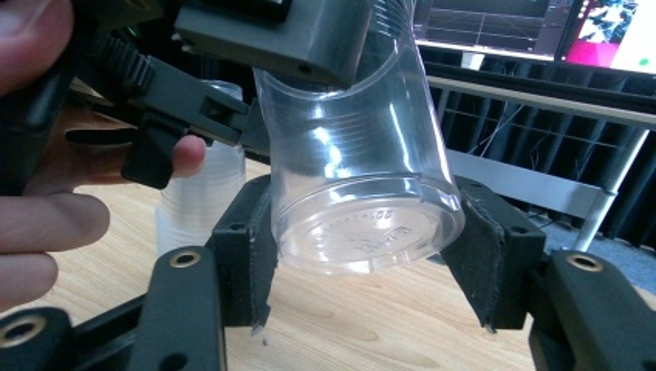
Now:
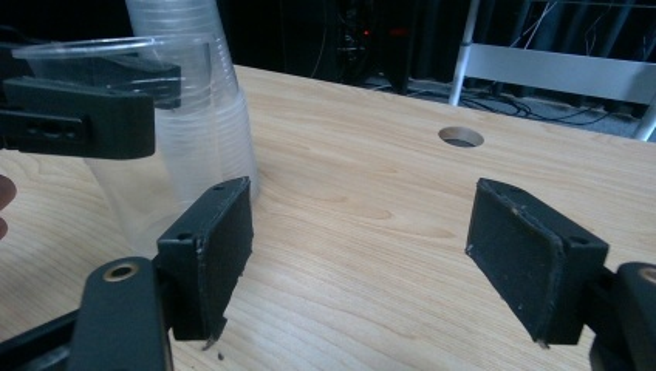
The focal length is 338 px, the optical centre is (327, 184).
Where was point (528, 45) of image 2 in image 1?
[483, 154]
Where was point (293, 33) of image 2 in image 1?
hidden
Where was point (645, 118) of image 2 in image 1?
[584, 229]
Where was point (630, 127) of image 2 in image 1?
[571, 235]
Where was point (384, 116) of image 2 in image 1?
hidden
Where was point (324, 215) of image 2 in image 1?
[312, 333]
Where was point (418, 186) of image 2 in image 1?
[401, 305]
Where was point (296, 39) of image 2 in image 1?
hidden
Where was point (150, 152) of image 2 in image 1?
moved
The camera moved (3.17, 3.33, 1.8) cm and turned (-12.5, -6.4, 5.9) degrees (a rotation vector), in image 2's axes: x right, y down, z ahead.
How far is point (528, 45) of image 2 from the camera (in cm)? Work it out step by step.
Same point in image 1: (483, 154)
Lens distortion: small
With the camera's turn undone = (483, 154) rotated by (12.5, 6.4, -5.9) degrees = (533, 52)
Shift in y = 52 - 45 = 7 px, too small to triangulate
Depth: about 167.8 cm
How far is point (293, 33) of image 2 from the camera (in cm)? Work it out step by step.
Same point in image 1: hidden, so can't triangulate
Depth: about 157.8 cm
